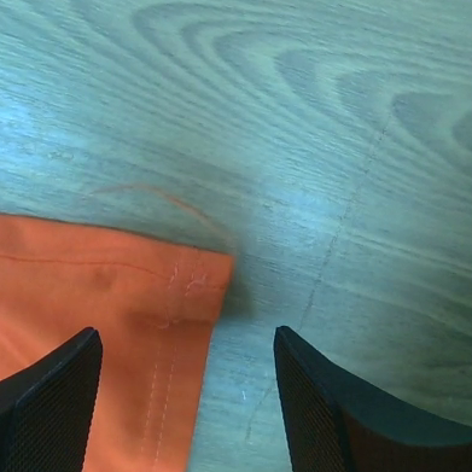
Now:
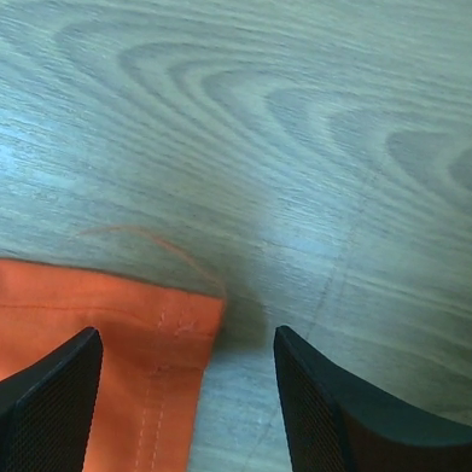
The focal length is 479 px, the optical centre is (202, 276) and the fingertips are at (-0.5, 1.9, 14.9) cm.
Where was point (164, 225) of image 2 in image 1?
[176, 184]
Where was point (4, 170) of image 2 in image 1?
[20, 129]
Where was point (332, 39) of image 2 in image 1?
[340, 0]
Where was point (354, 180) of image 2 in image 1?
[360, 141]
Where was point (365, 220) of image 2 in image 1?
[369, 180]
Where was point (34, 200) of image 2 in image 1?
[49, 159]
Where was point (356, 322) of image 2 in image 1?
[360, 280]
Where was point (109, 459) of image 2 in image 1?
[121, 409]
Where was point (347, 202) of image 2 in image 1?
[352, 162]
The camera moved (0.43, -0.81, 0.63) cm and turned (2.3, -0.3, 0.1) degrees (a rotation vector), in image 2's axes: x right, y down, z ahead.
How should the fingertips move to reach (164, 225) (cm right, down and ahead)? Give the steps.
Match in image 1: (176, 184)
Lens distortion: small
Corrected for the turn = (176, 184) rotated by (-2.3, 0.3, -0.1) degrees = (179, 204)
Parallax in y = 204 - 225 = -21 px
Pixels from centre = 204 - 276 = -72 px
Depth = (focal length * move down - pixels from centre * move ahead) / parallax = (479 * (-0.81) - (-72) * 0.63) / (-21) = (-387.99 - (-45.36)) / (-21) = -342.63 / (-21) = 16.3 cm
Right of the camera = (x - centre x) * depth / focal length = (164 - 202) * 16.3 / 479 = -1.3 cm
Down from the camera = (y - centre y) * depth / focal length = (225 - 276) * 16.3 / 479 = -1.7 cm
From the fingertips = (right, down, depth) - fingertips = (-1.3, -1.7, 16.3) - (-0.5, 1.9, 14.9) = (-0.8, -3.6, 1.4) cm
Would closing now pinch that exact spot? no
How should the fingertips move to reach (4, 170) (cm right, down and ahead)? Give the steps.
Match in image 1: (20, 129)
Lens distortion: small
Corrected for the turn = (20, 129) rotated by (-2.3, 0.3, -0.1) degrees = (25, 150)
Parallax in x = 25 - 4 = 21 px
Pixels from centre = 25 - 202 = -177 px
Depth = (focal length * move right - pixels from centre * move ahead) / parallax = (479 * 0.43 - (-177) * 0.63) / 21 = (205.97 - (-111.51)) / 21 = 317.48 / 21 = 15.1 cm
Right of the camera = (x - centre x) * depth / focal length = (4 - 202) * 15.1 / 479 = -6.2 cm
Down from the camera = (y - centre y) * depth / focal length = (170 - 276) * 15.1 / 479 = -3.3 cm
From the fingertips = (right, down, depth) - fingertips = (-6.2, -3.3, 15.1) - (-0.5, 1.9, 14.9) = (-5.7, -5.2, 0.2) cm
Would closing now pinch that exact spot? no
